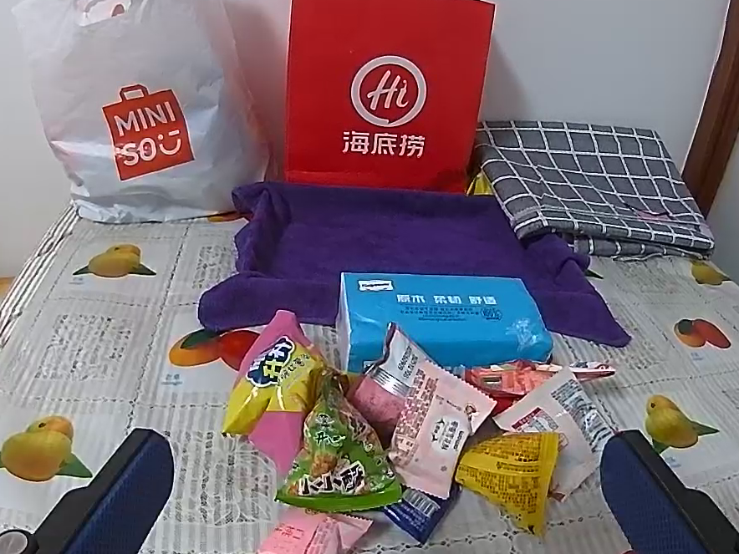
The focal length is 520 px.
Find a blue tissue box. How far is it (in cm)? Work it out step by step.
Pixel: (464, 319)
Opposite edges: (337, 322), (539, 313)
Span in the image = sqrt((539 - 337)^2 + (322 - 313)^2) = 202 px
Actual span ≈ 15.7 cm
Distance = focal length * actual span / span in the image = 520 * 15.7 / 202 = 40.4 cm
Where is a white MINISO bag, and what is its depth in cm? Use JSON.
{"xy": [144, 104], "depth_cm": 47.7}
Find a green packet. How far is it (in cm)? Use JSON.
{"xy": [344, 470], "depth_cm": 27.0}
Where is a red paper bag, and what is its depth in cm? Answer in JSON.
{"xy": [385, 70], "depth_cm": 53.4}
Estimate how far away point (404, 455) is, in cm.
29.5
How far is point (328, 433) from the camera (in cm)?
27.1
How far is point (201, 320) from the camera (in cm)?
41.5
